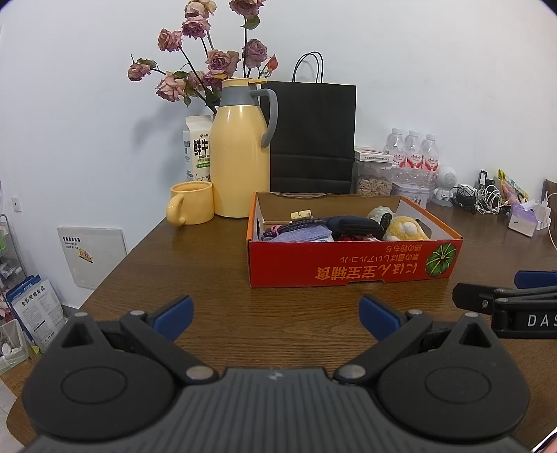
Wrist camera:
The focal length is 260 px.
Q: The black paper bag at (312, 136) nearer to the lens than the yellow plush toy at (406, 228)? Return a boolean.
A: False
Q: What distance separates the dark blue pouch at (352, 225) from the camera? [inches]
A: That's 15.5 inches.
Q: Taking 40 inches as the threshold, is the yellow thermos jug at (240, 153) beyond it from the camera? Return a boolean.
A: False
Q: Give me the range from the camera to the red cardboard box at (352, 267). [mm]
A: It's roughly 336 millimetres from the lens.
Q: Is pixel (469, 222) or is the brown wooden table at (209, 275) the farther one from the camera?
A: Looks like pixel (469, 222).
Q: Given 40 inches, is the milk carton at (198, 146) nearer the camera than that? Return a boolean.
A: True
